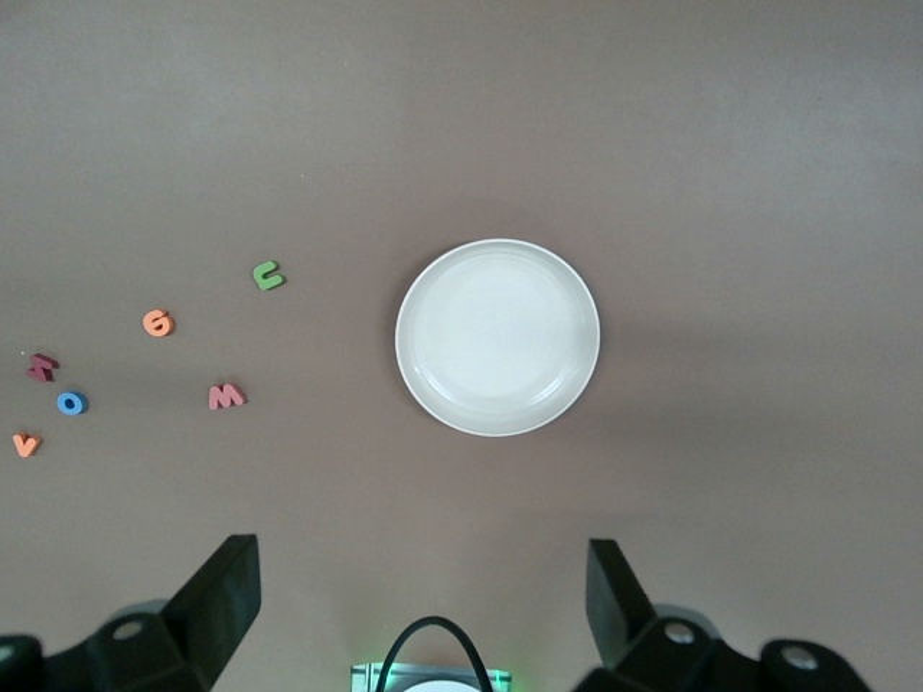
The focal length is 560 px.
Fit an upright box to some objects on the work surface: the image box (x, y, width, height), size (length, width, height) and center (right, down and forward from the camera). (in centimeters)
1. white plate: [395, 239, 205, 198], [19.4, 19.4, 1.8], [3.5, -0.5, 55.6] cm

